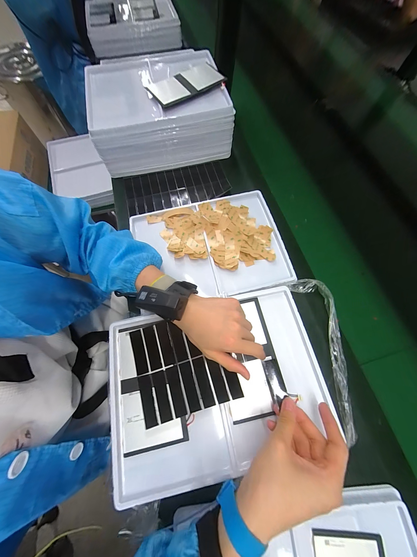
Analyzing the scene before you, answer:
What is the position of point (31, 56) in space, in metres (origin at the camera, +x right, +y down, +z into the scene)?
(-1.172, -1.468, 1.253)

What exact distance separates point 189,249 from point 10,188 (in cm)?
27.2

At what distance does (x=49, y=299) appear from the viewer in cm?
26.3

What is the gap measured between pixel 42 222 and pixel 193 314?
0.245 meters

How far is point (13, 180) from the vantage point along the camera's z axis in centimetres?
24.0

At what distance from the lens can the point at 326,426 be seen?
0.801ft

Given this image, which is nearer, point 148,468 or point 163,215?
point 148,468

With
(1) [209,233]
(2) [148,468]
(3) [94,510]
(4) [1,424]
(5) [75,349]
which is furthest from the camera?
(3) [94,510]

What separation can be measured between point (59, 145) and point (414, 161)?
159.2 centimetres

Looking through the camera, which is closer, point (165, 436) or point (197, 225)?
point (165, 436)

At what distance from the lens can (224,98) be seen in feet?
1.438

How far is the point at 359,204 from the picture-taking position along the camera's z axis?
69.0 centimetres

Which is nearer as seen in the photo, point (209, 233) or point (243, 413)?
point (243, 413)

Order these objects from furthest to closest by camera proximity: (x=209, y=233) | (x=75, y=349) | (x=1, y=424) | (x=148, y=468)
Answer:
(x=209, y=233)
(x=75, y=349)
(x=148, y=468)
(x=1, y=424)

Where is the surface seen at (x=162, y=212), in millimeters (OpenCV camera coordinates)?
(-106, -153, 440)

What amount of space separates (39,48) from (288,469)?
5.142ft

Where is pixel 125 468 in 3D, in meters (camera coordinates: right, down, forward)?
(-0.114, 0.260, 0.259)

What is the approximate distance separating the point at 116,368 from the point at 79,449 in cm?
12.2

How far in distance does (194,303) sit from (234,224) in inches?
9.18

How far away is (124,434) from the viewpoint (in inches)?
10.70

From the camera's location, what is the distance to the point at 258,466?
0.677 feet

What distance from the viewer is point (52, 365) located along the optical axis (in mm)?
244

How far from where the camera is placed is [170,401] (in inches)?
11.23
